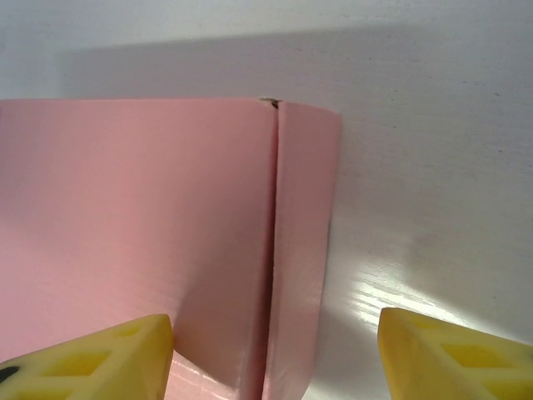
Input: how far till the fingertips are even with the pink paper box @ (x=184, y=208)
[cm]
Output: 1.1 centimetres.
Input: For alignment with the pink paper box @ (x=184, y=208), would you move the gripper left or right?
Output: Left.
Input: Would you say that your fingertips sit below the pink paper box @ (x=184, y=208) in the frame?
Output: Yes.
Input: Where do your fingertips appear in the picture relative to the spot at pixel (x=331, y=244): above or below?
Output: Below.
